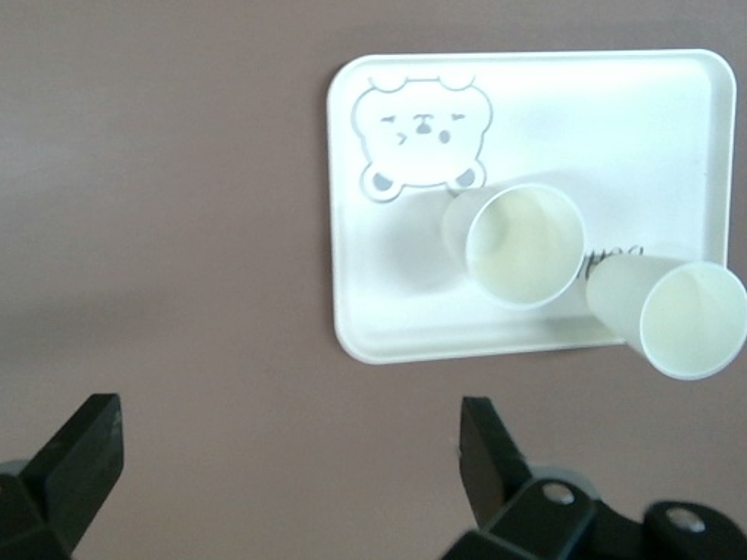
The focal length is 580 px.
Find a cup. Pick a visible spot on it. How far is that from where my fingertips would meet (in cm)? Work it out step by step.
Where the fingertips would meet: pixel (290, 427), depth ≈ 16.4 cm
Cup: pixel (680, 314), depth ≈ 40.6 cm
Forward = object depth - fingertip depth = 40.6 - 16.4 = 24.2 cm
Right of the fingertips ≈ 26.2 cm
Down from the fingertips ≈ 1.2 cm
Distance = √(forward² + right² + down²) = √(24.2² + 26.2² + 1.2²) = 35.7 cm
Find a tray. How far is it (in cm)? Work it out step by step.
Position in the image: (627, 129)
Edge pixels: (331, 210), (727, 203)
Span in the image = √((727 - 331)² + (210 - 203)²) = 396 px
True span ≈ 31.1 cm
Distance from the camera = focal length × true span / span in the image = 580 × 31.1 / 396 = 45.6 cm
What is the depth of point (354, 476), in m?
0.44
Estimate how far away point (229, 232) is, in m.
0.41
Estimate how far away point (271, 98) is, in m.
0.40
